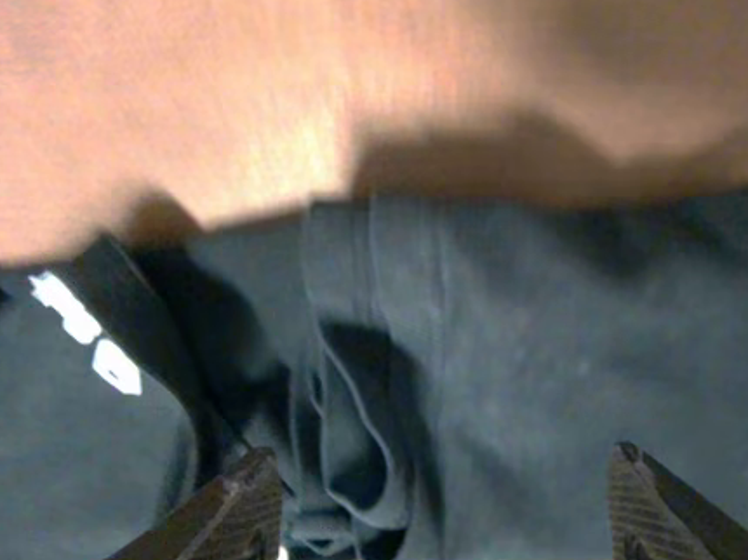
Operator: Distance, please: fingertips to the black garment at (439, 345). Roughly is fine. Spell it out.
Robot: ten centimetres
